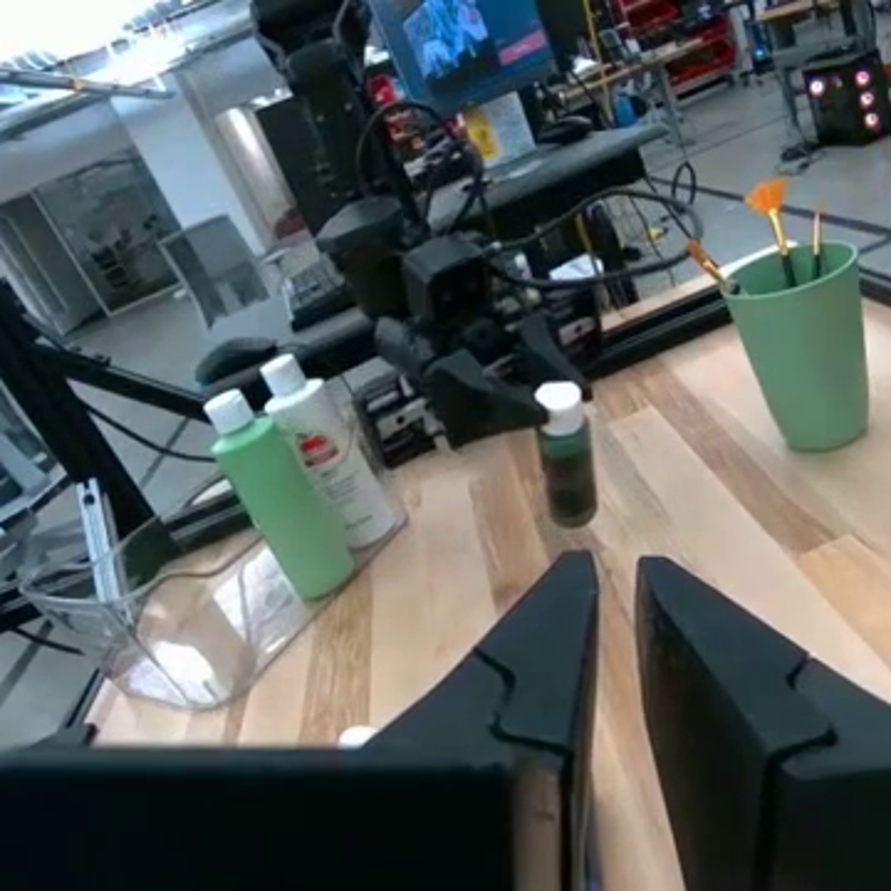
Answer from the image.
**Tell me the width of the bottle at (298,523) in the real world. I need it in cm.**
Roughly 4.8 cm.

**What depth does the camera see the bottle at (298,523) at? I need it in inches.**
Roughly 23.4 in.

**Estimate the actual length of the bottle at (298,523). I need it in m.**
Roughly 0.166 m.

